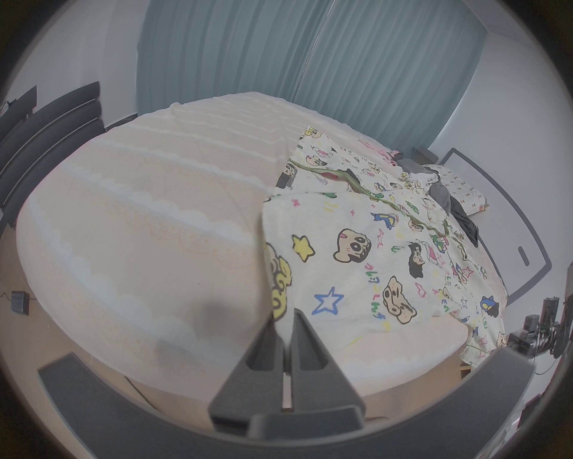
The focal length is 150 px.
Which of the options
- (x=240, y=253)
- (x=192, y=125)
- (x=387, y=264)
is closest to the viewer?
(x=240, y=253)

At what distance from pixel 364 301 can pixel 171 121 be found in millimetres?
432

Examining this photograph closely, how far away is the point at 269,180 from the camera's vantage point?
18.1 centimetres

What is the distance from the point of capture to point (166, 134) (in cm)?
19.2

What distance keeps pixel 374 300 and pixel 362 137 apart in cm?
105.5

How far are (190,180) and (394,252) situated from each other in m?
0.231

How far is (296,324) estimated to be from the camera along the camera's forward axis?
7.1 centimetres

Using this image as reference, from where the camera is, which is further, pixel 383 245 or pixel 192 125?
pixel 192 125

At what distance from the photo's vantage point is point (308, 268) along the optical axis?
4.06 inches

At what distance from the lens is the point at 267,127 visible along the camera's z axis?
0.337m

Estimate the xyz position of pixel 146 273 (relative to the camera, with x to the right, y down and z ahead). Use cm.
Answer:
(-8.8, 2.8, 7.6)

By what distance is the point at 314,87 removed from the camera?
3.394 ft

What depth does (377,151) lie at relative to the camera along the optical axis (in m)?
0.675

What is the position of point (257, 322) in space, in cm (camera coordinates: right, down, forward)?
(-1.6, 5.5, 8.3)

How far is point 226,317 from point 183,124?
34.4 centimetres

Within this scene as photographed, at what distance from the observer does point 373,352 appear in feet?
0.292

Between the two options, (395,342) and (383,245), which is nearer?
(395,342)

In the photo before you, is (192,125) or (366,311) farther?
(192,125)

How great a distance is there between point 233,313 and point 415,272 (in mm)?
192

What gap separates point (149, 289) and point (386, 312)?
172 mm

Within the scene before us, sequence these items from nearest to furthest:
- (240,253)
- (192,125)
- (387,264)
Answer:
(240,253), (387,264), (192,125)

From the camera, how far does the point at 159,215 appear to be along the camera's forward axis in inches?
4.10

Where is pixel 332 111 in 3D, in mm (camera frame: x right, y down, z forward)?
(438, -1088, 1185)
